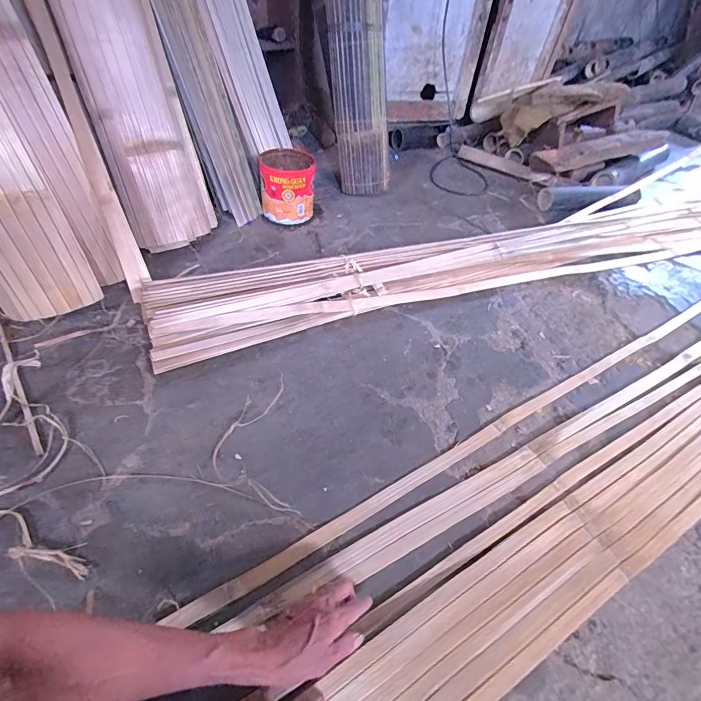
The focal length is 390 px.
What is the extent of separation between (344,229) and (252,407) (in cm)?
66.6

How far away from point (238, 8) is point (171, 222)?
668 mm

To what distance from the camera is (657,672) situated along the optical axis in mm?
509

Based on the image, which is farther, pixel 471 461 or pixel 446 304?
pixel 446 304

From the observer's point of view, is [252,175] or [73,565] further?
[252,175]

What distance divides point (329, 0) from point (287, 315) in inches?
34.59

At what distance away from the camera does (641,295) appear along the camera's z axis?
1064 mm

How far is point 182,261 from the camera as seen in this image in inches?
39.95

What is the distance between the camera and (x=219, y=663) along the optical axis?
0.385 m

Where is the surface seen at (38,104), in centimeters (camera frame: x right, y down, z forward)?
(-73.4, -58.0, 91.8)

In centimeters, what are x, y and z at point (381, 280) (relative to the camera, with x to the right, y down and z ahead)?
(7.3, -16.8, 92.9)

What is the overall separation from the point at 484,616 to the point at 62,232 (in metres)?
1.016

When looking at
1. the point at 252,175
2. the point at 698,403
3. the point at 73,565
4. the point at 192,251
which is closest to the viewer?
the point at 73,565

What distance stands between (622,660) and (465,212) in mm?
1145

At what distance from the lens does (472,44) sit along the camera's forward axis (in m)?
1.374

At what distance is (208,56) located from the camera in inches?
36.99

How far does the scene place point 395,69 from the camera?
135.5 cm

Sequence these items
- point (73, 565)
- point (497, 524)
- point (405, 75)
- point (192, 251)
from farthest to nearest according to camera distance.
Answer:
point (405, 75), point (192, 251), point (497, 524), point (73, 565)

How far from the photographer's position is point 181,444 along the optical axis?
66.1cm

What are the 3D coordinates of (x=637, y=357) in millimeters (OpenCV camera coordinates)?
(657, 17, 893)

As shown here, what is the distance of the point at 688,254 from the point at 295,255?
120.5cm

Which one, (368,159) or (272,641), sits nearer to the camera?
(272,641)

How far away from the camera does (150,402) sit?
28.11 inches
